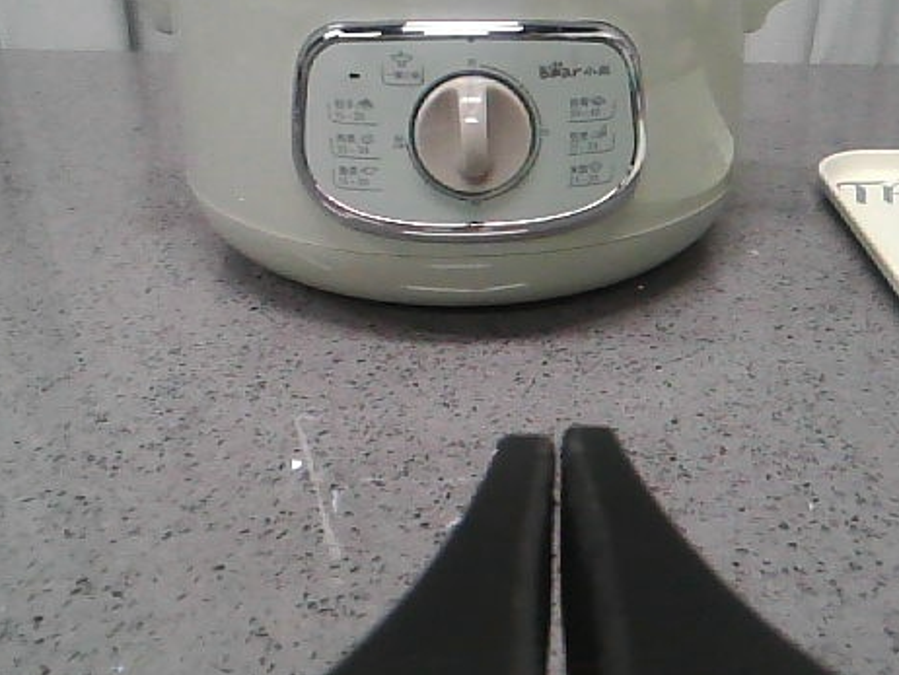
[request] Can I get the width of the round dial? In millimetres, please.
[reply] 39 mm
[request] The round dial — depth? In millimetres, please.
[reply] 309 mm
